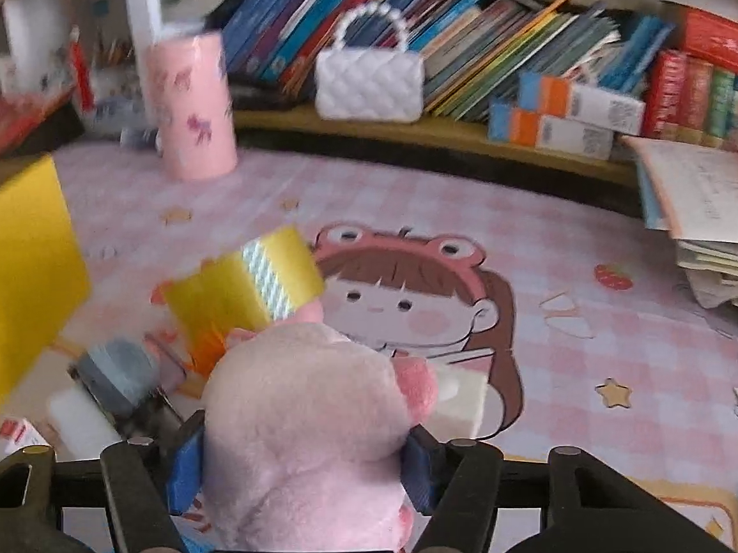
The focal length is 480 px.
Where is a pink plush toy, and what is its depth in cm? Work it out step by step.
Location: (310, 433)
Opposite edges: (204, 435), (407, 435)
Apparent size = 407 - 204 = 203 px
Physical size ≈ 5.2 cm
Distance = focal length * physical size / apparent size = 480 * 5.2 / 203 = 12.3 cm
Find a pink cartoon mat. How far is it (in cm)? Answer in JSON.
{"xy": [604, 241], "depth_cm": 38.1}
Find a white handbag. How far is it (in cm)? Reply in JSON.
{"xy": [371, 78], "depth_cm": 49.0}
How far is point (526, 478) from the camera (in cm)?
8.1
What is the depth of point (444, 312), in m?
0.32
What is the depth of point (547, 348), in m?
0.28
